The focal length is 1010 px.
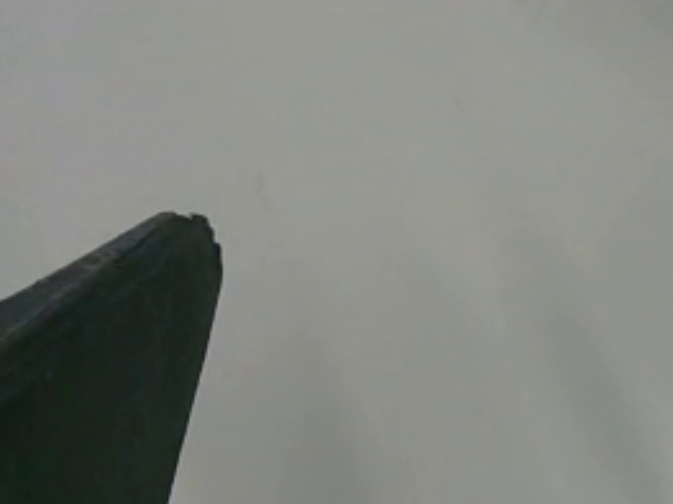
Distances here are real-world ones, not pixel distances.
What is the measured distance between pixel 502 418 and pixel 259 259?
0.374 ft

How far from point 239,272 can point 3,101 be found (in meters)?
0.142

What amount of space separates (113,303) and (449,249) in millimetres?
273

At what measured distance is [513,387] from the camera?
363 mm

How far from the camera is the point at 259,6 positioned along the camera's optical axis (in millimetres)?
449

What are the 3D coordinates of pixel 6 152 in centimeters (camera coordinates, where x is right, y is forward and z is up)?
(-13.8, 45.6, 4.4)

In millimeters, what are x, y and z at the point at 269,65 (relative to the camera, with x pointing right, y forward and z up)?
(-28, 437, 80)

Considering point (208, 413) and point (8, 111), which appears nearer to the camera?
point (208, 413)

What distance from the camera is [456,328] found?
376mm

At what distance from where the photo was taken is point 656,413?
34.7 centimetres

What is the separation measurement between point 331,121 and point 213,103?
5.3cm

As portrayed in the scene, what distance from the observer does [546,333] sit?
0.367 metres

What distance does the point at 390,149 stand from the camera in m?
0.408

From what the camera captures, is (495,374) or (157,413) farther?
(495,374)

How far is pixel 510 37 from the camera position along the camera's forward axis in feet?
1.347

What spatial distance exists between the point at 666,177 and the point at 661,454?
10.3 centimetres

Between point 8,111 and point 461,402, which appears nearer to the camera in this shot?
point 461,402

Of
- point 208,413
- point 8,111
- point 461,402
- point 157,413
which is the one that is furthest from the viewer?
point 8,111

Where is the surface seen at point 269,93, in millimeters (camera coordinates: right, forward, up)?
(-27, 432, 67)

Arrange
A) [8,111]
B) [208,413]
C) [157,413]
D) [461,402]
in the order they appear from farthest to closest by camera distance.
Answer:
1. [8,111]
2. [208,413]
3. [461,402]
4. [157,413]

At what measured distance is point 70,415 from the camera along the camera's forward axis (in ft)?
0.372

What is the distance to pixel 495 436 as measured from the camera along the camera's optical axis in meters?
0.360

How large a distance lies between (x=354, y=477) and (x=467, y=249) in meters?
0.091
